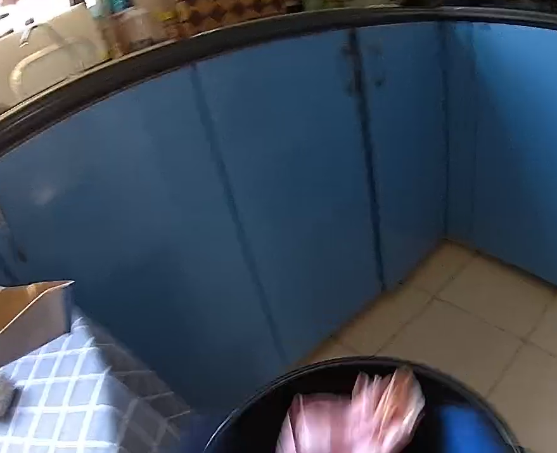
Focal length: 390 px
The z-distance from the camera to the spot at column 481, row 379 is 0.779 metres.
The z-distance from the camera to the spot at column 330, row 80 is 0.742 metres.
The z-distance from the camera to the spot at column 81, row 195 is 0.512 metres.
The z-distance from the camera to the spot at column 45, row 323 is 0.120 metres.
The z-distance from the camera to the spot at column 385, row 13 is 0.777 metres.
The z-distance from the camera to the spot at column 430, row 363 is 0.863 metres.
